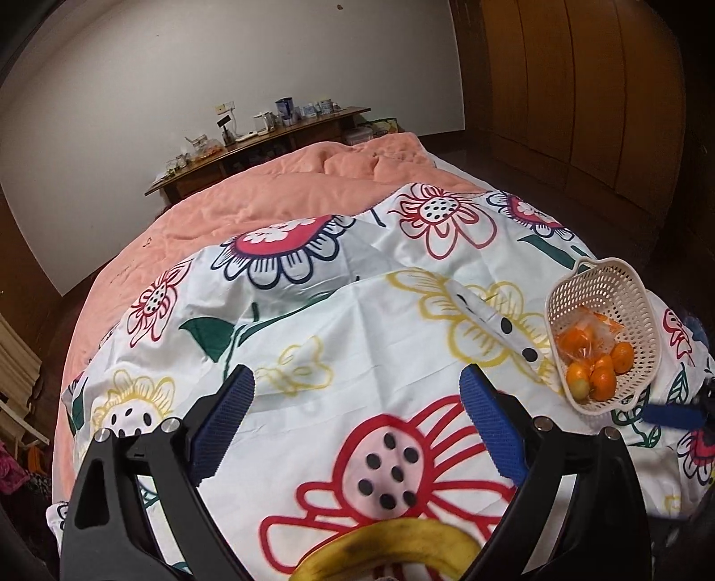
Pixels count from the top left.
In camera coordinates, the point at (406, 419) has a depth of 19 centimetres.
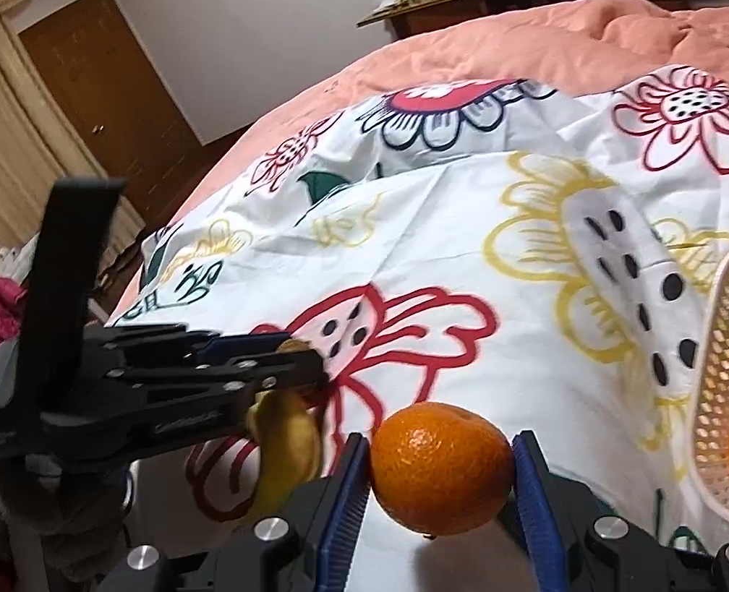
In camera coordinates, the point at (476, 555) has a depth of 12 centimetres.
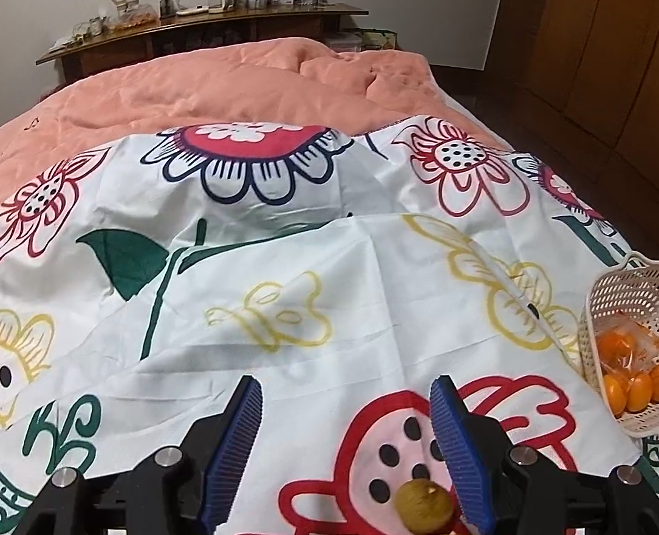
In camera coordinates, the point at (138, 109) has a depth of 68 centimetres.
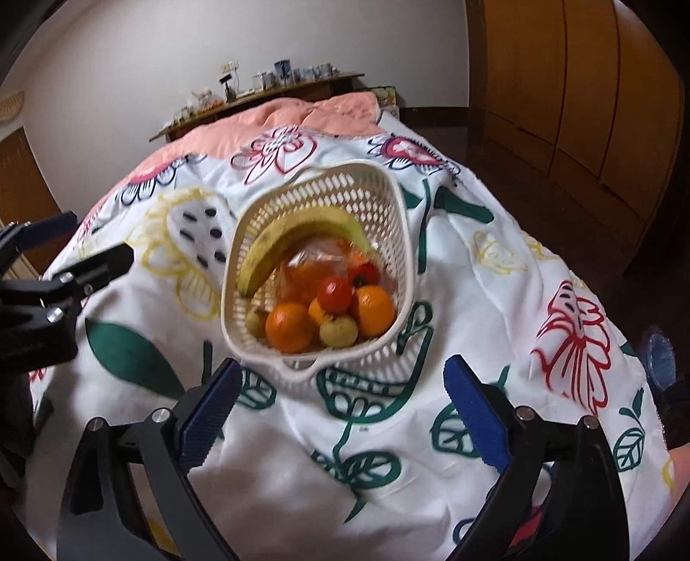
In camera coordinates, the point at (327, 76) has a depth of 194 centimetres.
